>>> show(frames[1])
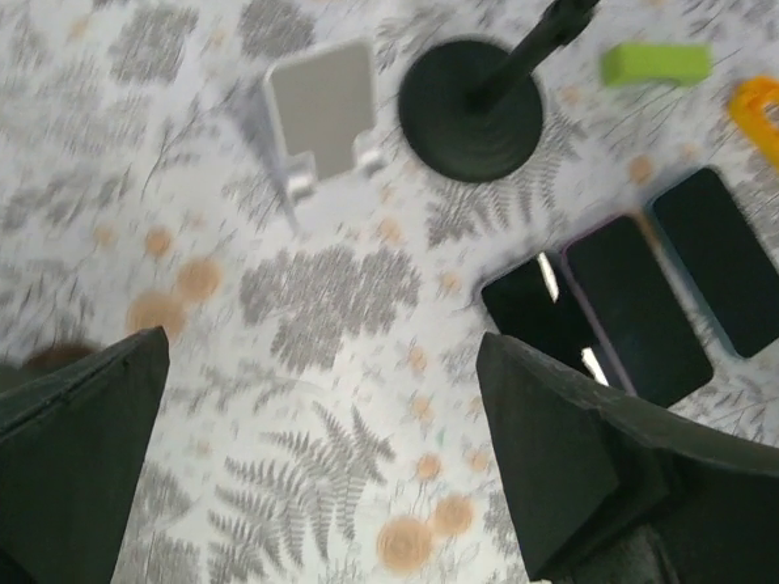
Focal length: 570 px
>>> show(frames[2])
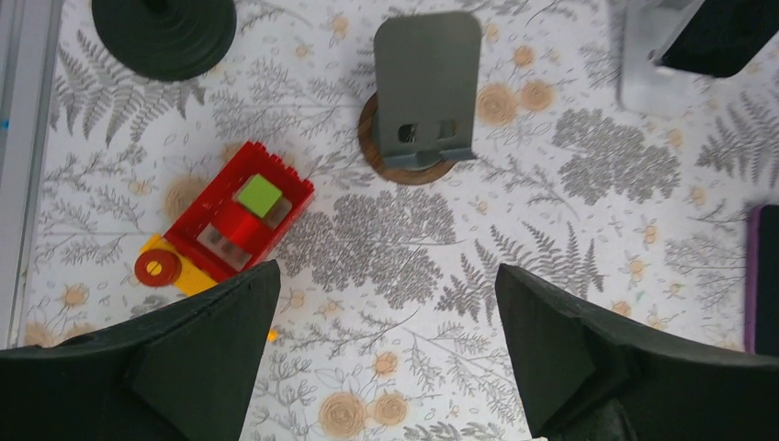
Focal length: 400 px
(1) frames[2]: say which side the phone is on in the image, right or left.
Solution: right
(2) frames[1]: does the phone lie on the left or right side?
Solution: right
